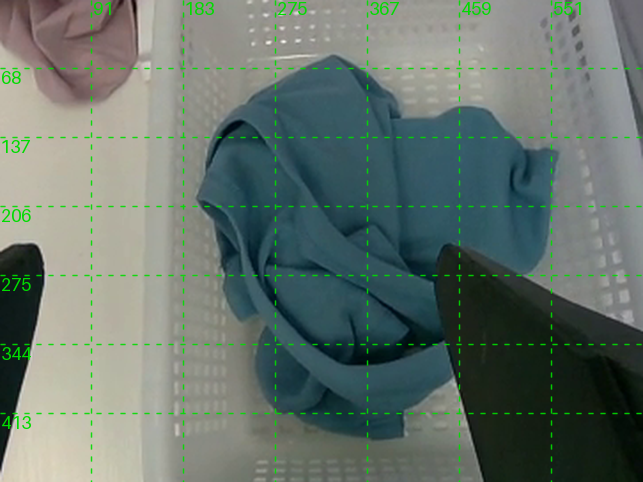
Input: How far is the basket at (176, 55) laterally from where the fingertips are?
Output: left by 3.8 centimeters
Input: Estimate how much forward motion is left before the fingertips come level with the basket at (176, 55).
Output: 23.7 centimeters
